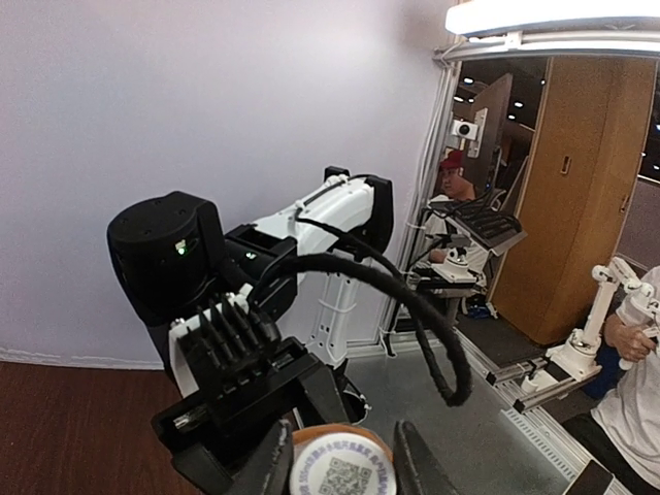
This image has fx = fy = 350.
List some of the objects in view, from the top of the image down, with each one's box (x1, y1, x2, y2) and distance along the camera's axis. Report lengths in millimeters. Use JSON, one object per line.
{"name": "wooden cabinet", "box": [492, 57, 656, 344], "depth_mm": 1974}
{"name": "white camera", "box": [450, 120, 478, 140], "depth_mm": 705}
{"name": "black keyboard", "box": [430, 198, 523, 250], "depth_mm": 770}

